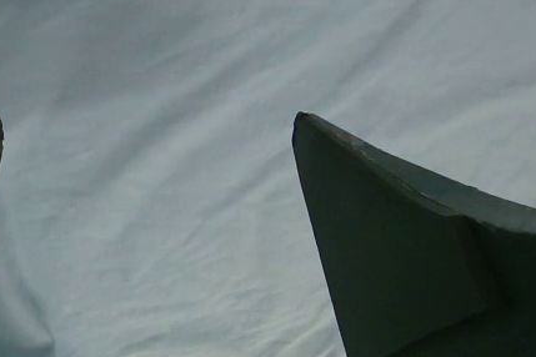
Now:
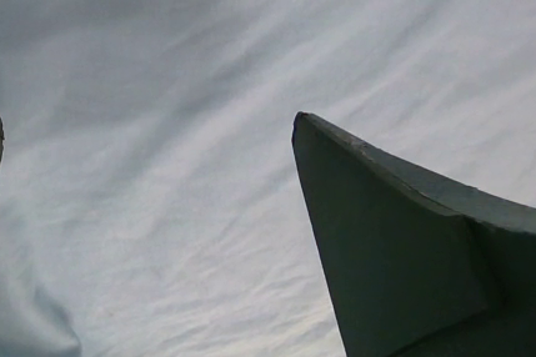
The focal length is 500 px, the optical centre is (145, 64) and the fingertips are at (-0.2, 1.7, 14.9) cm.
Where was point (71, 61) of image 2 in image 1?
[63, 69]
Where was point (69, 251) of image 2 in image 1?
[46, 247]
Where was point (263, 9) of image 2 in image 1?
[233, 38]
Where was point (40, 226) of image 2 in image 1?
[23, 220]
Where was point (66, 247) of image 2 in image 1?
[44, 243]
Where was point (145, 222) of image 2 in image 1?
[117, 225]
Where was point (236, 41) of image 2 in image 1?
[209, 64]
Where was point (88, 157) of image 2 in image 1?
[71, 158]
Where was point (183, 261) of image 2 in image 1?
[149, 266]
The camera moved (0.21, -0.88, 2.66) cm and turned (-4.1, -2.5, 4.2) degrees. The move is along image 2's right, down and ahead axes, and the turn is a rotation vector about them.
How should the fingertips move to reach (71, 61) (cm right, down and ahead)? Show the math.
Match in image 1: (63, 69)
Lens distortion: small
Corrected for the turn = (63, 69) rotated by (4.1, 2.5, -4.2) degrees = (84, 38)
Disparity in y = 38 - 61 = -23 px
Pixels from centre = 38 - 64 = -26 px
Depth = (focal length · move down - pixels from centre · move ahead) / disparity = (500 · (-0.88) - (-26) · 2.66) / (-23) = (-440 - (-69.16)) / (-23) = -370.84 / (-23) = 16.1 cm
Right of the camera = (x - centre x) · depth / focal length = (71 - 145) · 16.1 / 500 = -2.4 cm
Down from the camera = (y - centre y) · depth / focal length = (61 - 64) · 16.1 / 500 = -0.1 cm
From the fingertips = (right, down, depth) - fingertips = (-2.4, -0.1, 16.1) - (-0.2, 1.7, 14.9) = (-2.2, -1.8, 1.2) cm
Between the fingers? no
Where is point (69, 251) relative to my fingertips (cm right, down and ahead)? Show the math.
Match in image 1: (46, 247)
Lens distortion: small
Corrected for the turn = (46, 247) rotated by (4.1, 2.5, -4.2) degrees = (82, 212)
Disparity in y = 212 - 251 = -39 px
Pixels from centre = 212 - 64 = 148 px
Depth = (focal length · move down - pixels from centre · move ahead) / disparity = (500 · (-0.88) - 148 · 2.66) / (-39) = (-440 - 393.68) / (-39) = -833.68 / (-39) = 21.4 cm
Right of the camera = (x - centre x) · depth / focal length = (69 - 145) · 21.4 / 500 = -3.3 cm
Down from the camera = (y - centre y) · depth / focal length = (251 - 64) · 21.4 / 500 = 8.0 cm
From the fingertips = (right, down, depth) - fingertips = (-3.3, 8.0, 21.4) - (-0.2, 1.7, 14.9) = (-3.1, 6.3, 6.5) cm
Between the fingers? no
